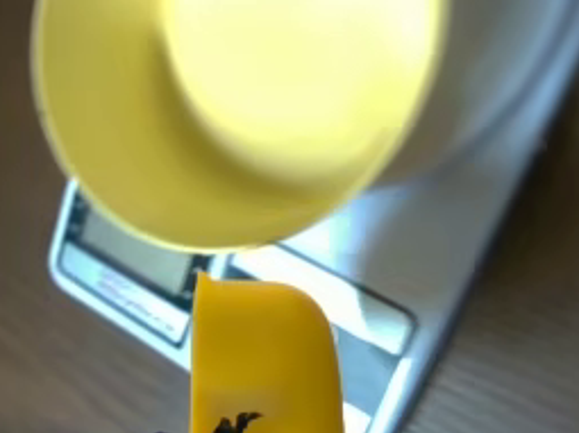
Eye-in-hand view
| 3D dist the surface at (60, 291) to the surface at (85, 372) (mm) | 37 |
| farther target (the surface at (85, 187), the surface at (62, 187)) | surface at (62, 187) |
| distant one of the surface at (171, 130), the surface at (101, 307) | surface at (101, 307) |
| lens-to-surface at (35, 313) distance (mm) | 318 |
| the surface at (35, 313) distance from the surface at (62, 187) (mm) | 59 |
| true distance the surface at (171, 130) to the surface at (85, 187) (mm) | 39 |
